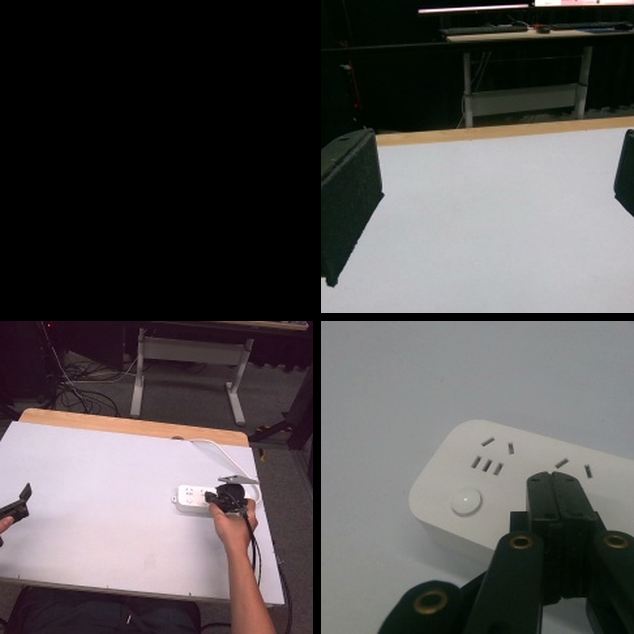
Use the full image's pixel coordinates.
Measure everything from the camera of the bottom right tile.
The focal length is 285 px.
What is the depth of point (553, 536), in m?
0.076
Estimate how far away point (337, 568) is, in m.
0.156
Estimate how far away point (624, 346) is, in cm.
24.3
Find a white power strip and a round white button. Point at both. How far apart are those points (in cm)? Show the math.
White power strip: at (607, 497), depth ≈ 13.4 cm
Round white button: at (465, 501), depth ≈ 13.5 cm
Difference in the image plane ≈ 6.7 cm
Depth difference = 13.5 - 13.4 = 0.1 cm
Straight-line distance = √(difference in the image plane² + depth difference²) = √(6.7² + 0.1²) = 6.7 cm
